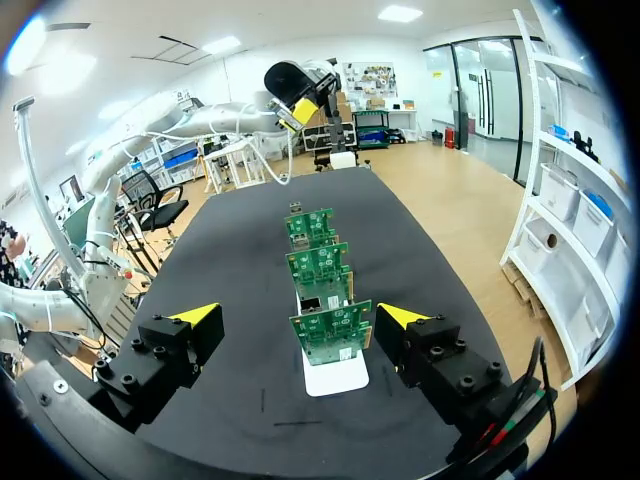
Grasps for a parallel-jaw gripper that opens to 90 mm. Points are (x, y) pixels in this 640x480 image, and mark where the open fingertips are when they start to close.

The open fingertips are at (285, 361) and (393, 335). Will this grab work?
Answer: No

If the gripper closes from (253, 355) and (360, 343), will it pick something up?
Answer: No

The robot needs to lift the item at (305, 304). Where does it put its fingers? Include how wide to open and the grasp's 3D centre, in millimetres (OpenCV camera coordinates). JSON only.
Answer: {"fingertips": [[287, 334], [376, 309]], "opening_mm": 79, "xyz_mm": [21, 75, 166]}

